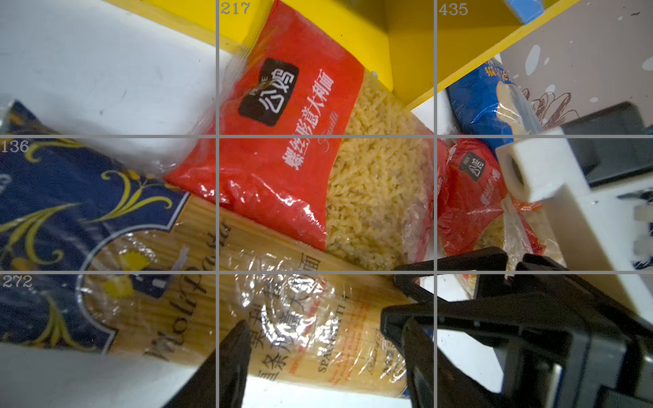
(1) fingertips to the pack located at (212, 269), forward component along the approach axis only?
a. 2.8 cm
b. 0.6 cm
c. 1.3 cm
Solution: a.
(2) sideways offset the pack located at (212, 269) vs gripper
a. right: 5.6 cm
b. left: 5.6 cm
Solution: b.
